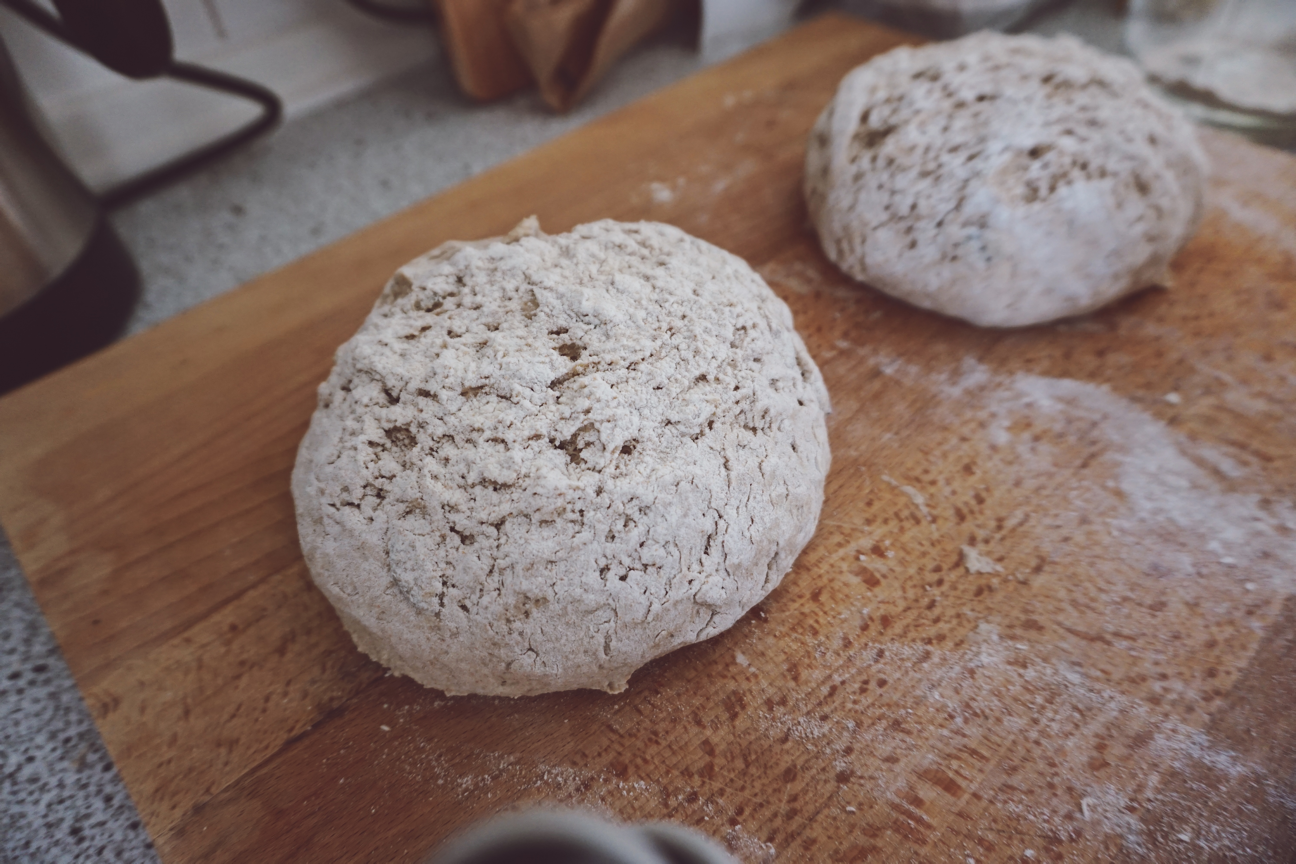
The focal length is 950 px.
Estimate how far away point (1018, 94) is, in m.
0.413
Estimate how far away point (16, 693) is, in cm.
35.7
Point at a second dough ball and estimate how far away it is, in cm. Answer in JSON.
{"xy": [1003, 176], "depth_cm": 39.6}
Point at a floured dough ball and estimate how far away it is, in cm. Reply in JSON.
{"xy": [561, 456], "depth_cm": 30.9}
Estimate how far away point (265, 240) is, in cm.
54.6
